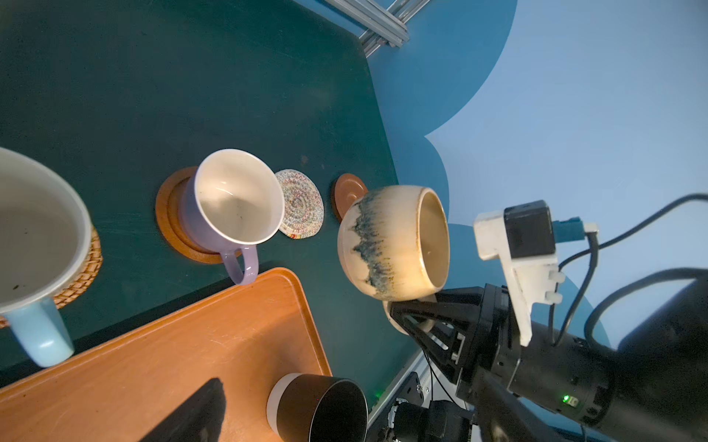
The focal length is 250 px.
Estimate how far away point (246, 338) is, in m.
0.305
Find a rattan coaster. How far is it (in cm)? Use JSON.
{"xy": [79, 289], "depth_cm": 21.1}
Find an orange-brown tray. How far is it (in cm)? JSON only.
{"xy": [244, 336], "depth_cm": 30.3}
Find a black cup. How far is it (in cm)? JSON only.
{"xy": [315, 407], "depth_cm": 25.2}
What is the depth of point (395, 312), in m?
0.247
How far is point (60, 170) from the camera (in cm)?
21.5
